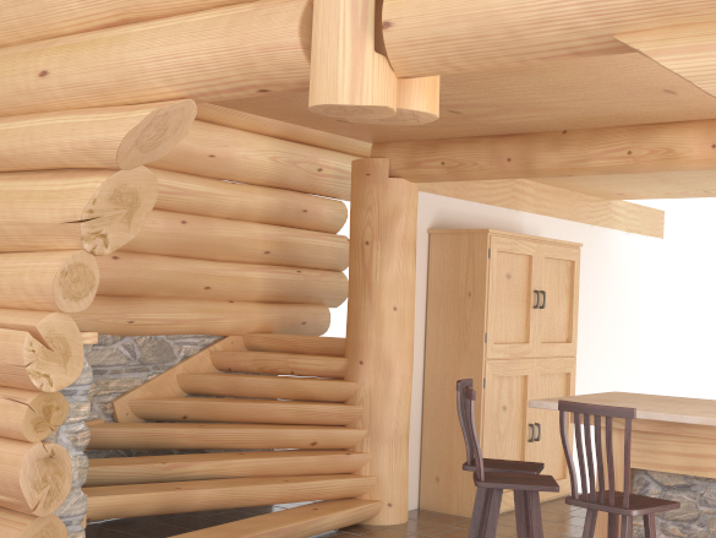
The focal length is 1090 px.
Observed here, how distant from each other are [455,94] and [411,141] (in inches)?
74.9

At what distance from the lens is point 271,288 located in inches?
375

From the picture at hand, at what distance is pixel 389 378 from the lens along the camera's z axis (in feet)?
28.5

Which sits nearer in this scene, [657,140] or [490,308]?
[657,140]

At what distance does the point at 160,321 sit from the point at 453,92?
3193mm

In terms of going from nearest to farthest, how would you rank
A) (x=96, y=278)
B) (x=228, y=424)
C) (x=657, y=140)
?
1. (x=96, y=278)
2. (x=657, y=140)
3. (x=228, y=424)

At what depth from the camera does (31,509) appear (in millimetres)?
5948

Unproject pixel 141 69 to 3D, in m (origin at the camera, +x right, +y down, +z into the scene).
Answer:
(-1.11, -1.02, 5.56)

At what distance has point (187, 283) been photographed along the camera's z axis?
8681mm

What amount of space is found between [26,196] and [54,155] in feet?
1.25

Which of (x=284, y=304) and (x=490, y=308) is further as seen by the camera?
(x=284, y=304)

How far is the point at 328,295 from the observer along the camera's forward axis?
10.2m

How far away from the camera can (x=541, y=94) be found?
260 inches

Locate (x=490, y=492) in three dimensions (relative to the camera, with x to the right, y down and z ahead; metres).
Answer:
(0.71, 1.19, 5.81)

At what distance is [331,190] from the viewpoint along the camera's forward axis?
33.7ft

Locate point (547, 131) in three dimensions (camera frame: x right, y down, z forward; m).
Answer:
(1.37, -0.99, 7.95)

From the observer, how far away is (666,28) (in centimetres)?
405

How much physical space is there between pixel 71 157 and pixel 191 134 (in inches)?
111

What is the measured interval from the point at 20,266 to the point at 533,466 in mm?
3164

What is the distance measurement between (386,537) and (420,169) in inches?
111

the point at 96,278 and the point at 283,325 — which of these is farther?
the point at 283,325

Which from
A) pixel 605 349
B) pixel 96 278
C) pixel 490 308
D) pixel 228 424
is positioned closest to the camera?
pixel 96 278

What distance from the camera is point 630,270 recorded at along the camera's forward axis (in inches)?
516
